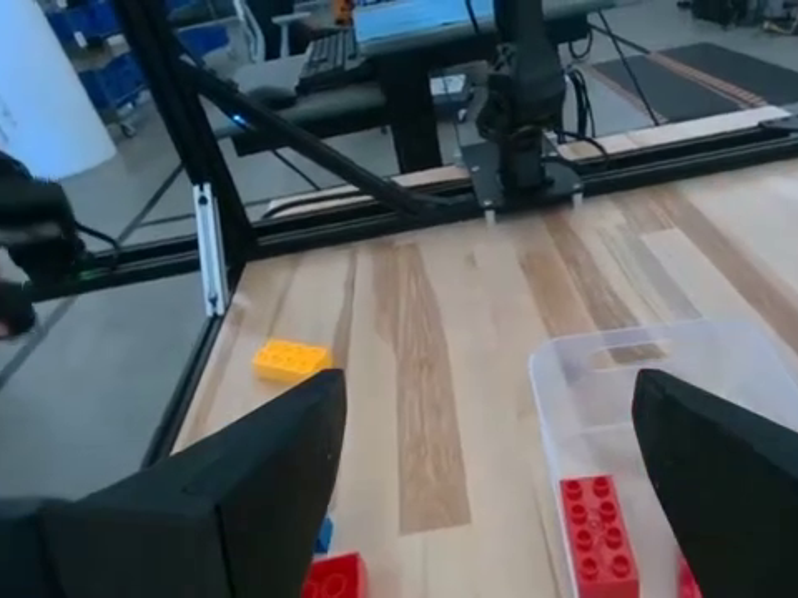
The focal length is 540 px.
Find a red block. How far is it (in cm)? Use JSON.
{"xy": [602, 555], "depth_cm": 28.3}
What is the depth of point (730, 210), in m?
0.582
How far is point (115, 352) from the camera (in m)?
2.067
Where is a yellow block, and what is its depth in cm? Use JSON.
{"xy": [288, 359], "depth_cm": 46.6}
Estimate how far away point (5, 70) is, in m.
3.335
